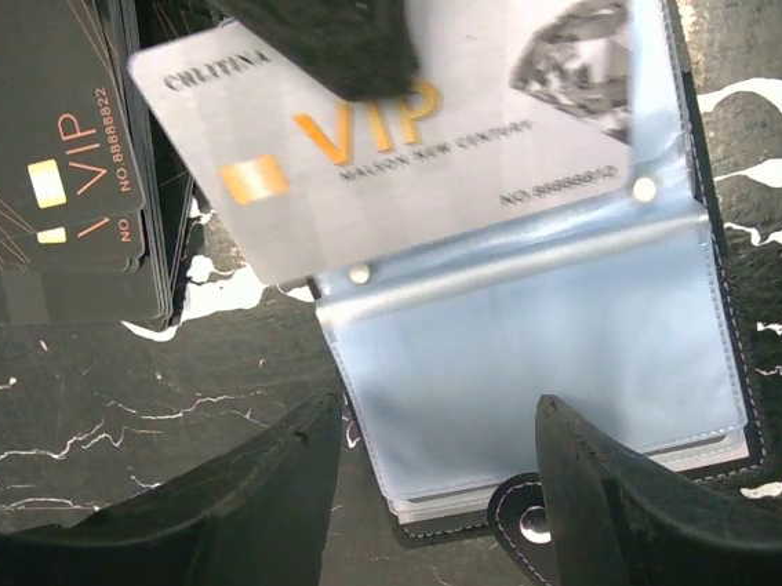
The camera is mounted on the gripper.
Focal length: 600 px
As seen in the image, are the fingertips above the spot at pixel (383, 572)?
yes
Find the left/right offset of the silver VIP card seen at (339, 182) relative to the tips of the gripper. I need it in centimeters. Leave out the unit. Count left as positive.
+1.8
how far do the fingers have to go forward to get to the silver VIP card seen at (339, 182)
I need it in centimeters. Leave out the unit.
1.8
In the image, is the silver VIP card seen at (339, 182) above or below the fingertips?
above
